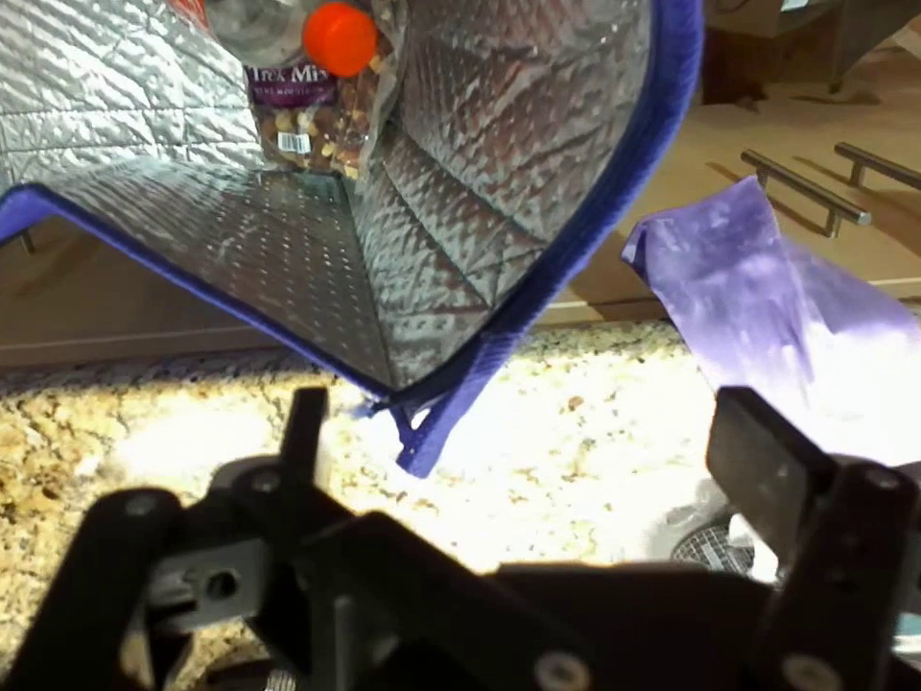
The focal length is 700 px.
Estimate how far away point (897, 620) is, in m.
0.079
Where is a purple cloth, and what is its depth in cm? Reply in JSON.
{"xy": [753, 279], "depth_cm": 37.9}
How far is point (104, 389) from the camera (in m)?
0.397
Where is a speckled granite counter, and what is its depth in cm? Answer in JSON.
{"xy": [542, 500], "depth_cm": 43.4}
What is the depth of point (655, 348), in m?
0.385
